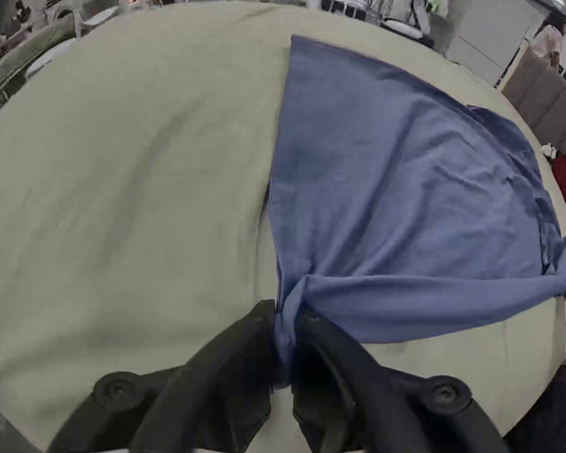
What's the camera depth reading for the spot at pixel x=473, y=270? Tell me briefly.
Maybe 5.9 inches.

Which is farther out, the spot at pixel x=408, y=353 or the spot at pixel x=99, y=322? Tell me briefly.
Probably the spot at pixel x=408, y=353.

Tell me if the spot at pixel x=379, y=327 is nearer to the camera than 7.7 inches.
yes

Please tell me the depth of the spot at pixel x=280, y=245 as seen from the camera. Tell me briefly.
5.8 inches.

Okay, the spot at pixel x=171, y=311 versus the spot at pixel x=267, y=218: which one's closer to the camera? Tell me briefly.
The spot at pixel x=171, y=311, I think.

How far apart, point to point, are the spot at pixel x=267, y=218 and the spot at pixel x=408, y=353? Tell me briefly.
Around 5.8 inches, point to point.

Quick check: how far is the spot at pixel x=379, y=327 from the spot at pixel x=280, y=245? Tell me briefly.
3.5 inches

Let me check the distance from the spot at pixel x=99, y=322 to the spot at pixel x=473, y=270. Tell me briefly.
Looks like 11.8 inches.

